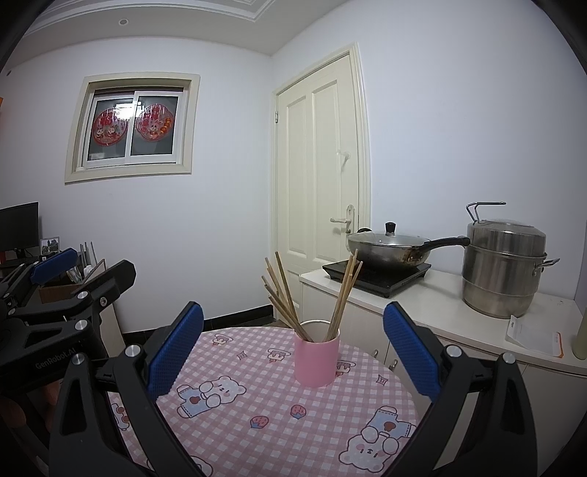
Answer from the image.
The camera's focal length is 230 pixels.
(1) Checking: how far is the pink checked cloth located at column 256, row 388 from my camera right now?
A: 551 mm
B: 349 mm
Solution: B
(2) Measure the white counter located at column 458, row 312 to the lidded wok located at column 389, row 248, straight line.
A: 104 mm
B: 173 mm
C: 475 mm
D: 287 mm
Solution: D
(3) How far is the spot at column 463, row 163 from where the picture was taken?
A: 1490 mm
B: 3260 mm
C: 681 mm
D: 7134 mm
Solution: C
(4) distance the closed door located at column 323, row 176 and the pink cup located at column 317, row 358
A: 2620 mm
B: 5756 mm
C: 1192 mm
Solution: C
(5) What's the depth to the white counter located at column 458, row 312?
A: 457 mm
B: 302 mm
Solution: A
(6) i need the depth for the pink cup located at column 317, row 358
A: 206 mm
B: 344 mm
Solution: B
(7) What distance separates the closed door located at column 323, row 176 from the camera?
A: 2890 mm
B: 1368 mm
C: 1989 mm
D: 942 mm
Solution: B
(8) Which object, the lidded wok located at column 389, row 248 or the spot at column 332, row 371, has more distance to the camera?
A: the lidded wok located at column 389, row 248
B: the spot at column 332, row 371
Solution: A
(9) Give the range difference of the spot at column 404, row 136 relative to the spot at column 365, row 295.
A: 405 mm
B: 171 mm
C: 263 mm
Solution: C
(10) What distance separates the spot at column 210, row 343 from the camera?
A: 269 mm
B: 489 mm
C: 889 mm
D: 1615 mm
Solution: B
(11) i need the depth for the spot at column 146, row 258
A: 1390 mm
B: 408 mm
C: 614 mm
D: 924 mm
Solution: A
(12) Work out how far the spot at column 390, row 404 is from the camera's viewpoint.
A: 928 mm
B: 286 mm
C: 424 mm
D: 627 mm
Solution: B
